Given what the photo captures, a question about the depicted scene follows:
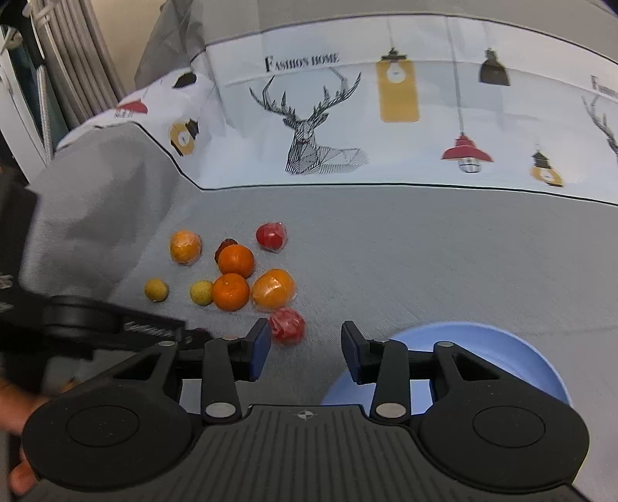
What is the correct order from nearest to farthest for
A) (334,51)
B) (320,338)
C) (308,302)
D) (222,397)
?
(222,397) < (320,338) < (308,302) < (334,51)

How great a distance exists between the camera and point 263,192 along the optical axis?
0.40m

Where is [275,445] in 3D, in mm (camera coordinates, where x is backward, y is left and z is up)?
(-47, 6, -36)

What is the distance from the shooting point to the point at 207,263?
1.072 ft

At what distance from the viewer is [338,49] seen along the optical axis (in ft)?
1.27

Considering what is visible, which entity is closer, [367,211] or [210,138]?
[367,211]

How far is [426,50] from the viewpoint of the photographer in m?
0.34

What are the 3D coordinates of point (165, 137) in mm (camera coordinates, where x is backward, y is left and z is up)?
(-376, 216, 185)

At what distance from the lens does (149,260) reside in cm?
34.5

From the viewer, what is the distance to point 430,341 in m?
0.20

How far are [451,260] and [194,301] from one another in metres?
0.26

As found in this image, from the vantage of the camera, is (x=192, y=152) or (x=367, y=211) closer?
(x=367, y=211)

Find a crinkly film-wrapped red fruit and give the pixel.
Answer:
[288, 324]

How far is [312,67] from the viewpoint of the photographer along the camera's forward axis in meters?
0.41

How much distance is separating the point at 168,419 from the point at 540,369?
0.24 m

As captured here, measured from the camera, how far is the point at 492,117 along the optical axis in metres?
0.34

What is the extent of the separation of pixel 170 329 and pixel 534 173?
1.597ft

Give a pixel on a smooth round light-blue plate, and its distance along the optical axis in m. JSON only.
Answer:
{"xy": [514, 350], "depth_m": 0.174}

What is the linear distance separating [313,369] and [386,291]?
0.10m
